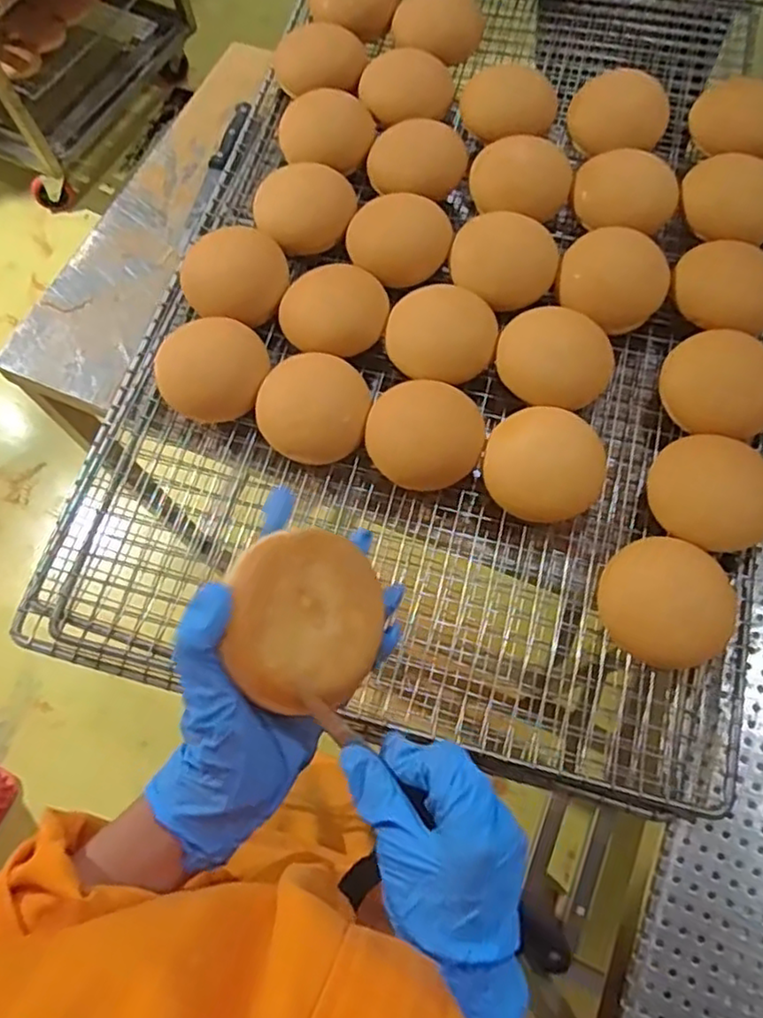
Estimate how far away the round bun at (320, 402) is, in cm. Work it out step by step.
Endpoints: (254, 407), (370, 407)
Actual size ≈ 10.1 cm
Size in pixels = 370 − 254 = 116 px
Focal length ≈ 670 px
Distance = focal length × actual size / size in pixels = 670 × 10.1 / 116 = 58.3 cm
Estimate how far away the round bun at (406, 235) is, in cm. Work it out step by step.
Endpoints: (345, 241), (452, 241)
Actual size ≈ 10.2 cm
Size in pixels = 452 − 345 = 107 px
Distance = focal length × actual size / size in pixels = 670 × 10.2 / 107 = 63.9 cm
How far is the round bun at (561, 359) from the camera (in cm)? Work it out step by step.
Endpoints: (494, 362), (614, 361)
Actual size ≈ 10.8 cm
Size in pixels = √((614 − 494)² + (362 − 361)²) = 120 px
Distance = focal length × actual size / size in pixels = 670 × 10.8 / 120 = 60.3 cm
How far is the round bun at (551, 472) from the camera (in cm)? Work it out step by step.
Endpoints: (481, 465), (606, 465)
Actual size ≈ 10.4 cm
Size in pixels = 606 − 481 = 125 px
Distance = focal length × actual size / size in pixels = 670 × 10.4 / 125 = 55.7 cm
